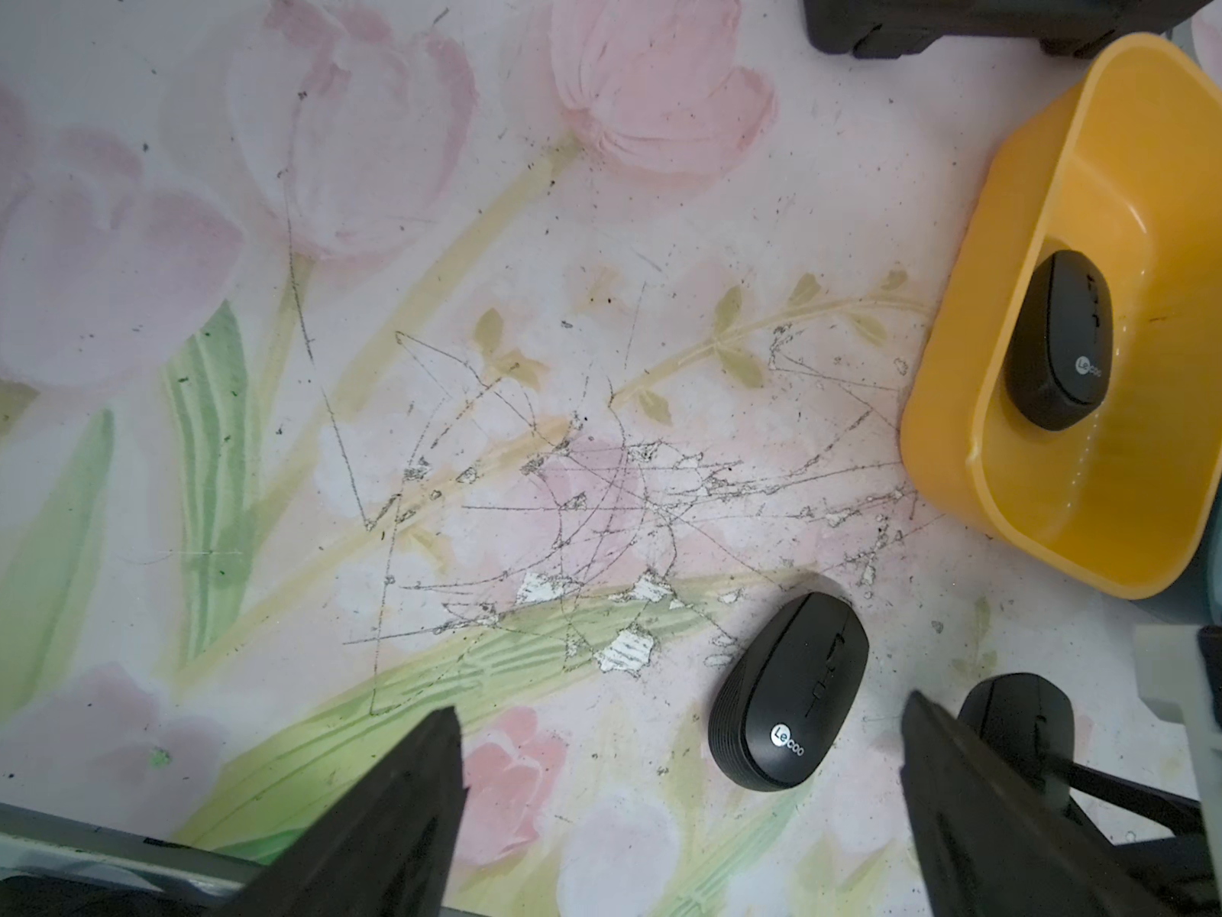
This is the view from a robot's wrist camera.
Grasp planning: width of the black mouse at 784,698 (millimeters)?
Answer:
59 mm
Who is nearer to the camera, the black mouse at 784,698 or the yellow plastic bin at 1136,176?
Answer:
the black mouse
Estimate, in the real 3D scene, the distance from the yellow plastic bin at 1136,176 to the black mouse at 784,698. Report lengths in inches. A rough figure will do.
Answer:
14 in
